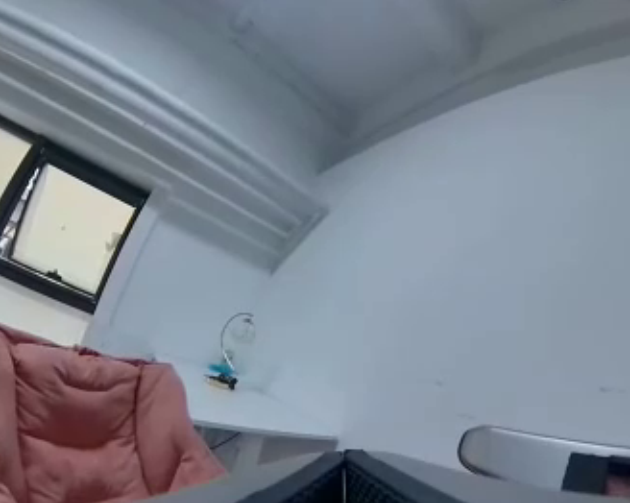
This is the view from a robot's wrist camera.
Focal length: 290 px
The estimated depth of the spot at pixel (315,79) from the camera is 2.52m.
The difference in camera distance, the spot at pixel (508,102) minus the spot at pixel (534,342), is 0.54m.
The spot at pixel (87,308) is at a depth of 1.67m.
